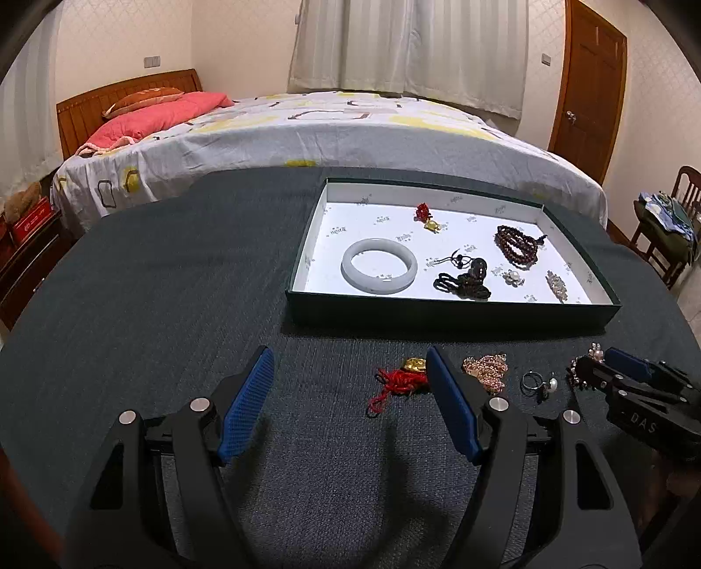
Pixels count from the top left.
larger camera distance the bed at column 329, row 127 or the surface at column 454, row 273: the bed at column 329, row 127
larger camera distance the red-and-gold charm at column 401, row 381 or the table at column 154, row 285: the table
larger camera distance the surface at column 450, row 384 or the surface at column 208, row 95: the surface at column 208, row 95
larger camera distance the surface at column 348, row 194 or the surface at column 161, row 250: the surface at column 348, row 194
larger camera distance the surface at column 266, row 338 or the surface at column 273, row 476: the surface at column 266, row 338
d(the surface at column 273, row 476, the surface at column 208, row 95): 169.8 centimetres
